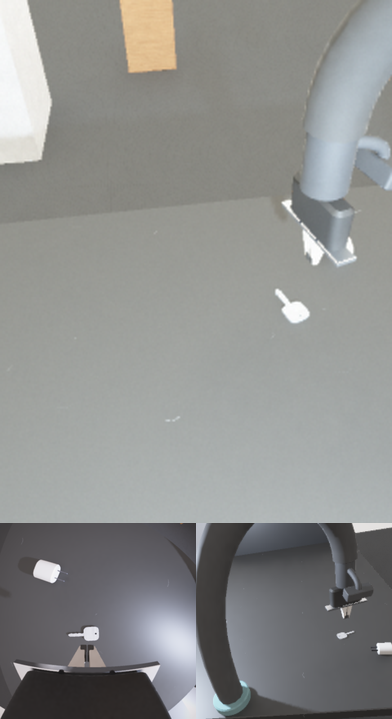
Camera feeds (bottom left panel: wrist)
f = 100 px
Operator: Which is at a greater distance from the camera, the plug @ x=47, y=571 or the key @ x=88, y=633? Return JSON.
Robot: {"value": "key"}
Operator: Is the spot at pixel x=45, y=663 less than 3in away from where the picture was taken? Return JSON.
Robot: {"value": false}
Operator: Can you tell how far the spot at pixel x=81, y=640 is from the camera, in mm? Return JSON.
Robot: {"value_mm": 197}
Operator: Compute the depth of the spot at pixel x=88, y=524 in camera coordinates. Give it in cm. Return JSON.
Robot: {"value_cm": 13.1}
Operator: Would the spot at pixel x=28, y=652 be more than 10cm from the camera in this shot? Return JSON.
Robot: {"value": true}
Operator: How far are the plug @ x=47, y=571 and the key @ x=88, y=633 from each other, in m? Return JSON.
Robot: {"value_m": 0.128}
